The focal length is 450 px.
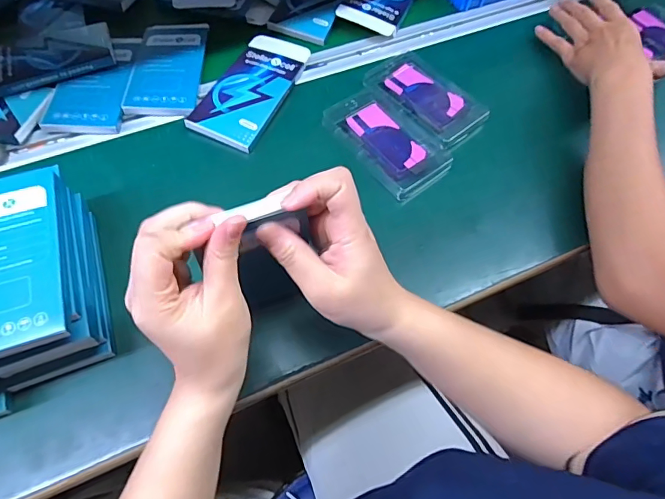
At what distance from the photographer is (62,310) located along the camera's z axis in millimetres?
299

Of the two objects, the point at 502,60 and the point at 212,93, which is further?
the point at 502,60

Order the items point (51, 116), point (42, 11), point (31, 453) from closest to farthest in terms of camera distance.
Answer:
point (31, 453)
point (51, 116)
point (42, 11)

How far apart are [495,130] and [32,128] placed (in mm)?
489

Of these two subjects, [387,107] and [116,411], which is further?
[387,107]

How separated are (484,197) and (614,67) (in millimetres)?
178

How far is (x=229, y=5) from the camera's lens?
0.523 metres

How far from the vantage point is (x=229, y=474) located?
2.743 feet

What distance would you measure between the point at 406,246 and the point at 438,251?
0.030 meters

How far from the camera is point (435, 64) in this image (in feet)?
1.690

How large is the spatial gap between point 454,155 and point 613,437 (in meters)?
0.271

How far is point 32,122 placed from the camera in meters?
0.434

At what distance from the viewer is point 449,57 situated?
20.54 inches

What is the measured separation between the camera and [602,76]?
43.6 cm

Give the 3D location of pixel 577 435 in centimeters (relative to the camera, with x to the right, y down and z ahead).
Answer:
(16.9, 12.6, 33.7)

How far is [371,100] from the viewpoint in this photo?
0.486m

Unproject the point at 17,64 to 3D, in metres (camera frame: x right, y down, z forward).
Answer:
(-0.347, -0.204, 0.452)

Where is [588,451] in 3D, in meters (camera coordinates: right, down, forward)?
(0.174, 0.134, 0.334)

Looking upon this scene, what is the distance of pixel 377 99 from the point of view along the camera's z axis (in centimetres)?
49.2

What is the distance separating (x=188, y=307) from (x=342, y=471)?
1.365 feet

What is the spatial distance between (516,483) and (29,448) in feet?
1.080

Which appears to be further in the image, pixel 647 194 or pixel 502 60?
pixel 502 60

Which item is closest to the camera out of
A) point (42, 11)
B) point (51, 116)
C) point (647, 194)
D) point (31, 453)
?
point (31, 453)
